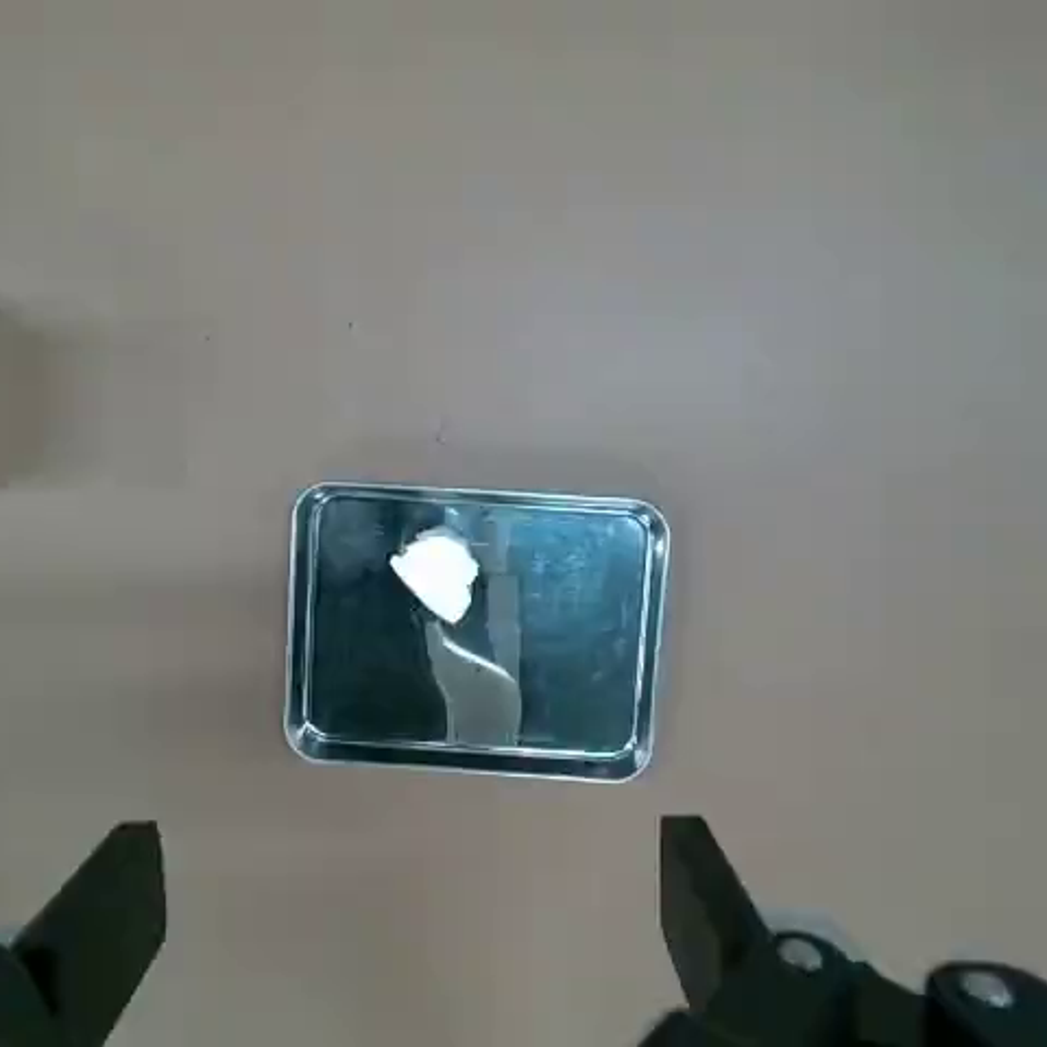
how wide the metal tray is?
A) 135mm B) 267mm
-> B
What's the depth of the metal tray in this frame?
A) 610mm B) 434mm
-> A
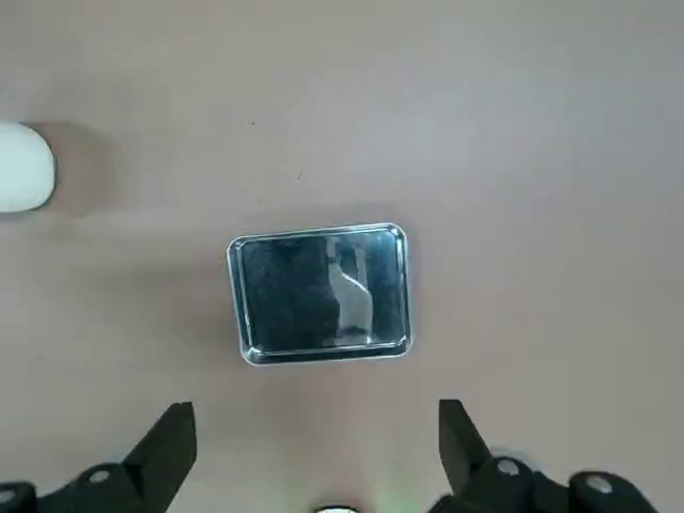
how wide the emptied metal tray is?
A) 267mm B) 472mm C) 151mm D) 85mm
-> A
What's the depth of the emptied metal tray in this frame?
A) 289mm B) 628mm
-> B
